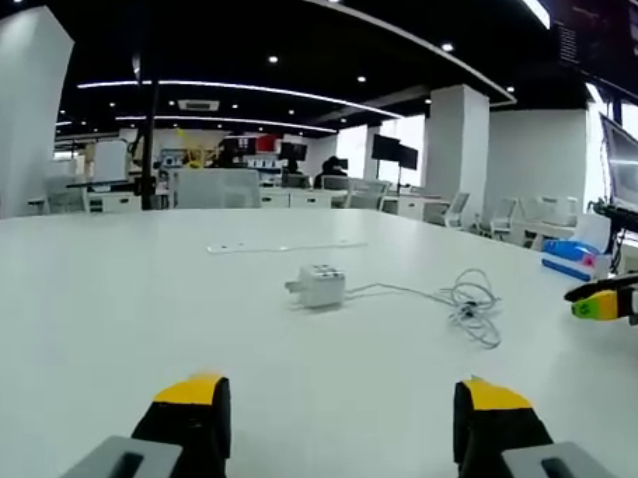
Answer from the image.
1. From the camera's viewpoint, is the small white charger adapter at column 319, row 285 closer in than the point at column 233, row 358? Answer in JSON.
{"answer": false}
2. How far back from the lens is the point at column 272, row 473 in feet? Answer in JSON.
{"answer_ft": 0.3}
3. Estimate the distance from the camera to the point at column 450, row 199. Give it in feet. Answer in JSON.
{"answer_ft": 13.6}
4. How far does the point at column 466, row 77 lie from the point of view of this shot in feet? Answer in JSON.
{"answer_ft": 11.9}
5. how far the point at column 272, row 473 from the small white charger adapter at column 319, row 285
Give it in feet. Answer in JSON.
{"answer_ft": 0.6}
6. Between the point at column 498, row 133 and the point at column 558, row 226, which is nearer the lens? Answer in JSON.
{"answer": "point at column 558, row 226"}
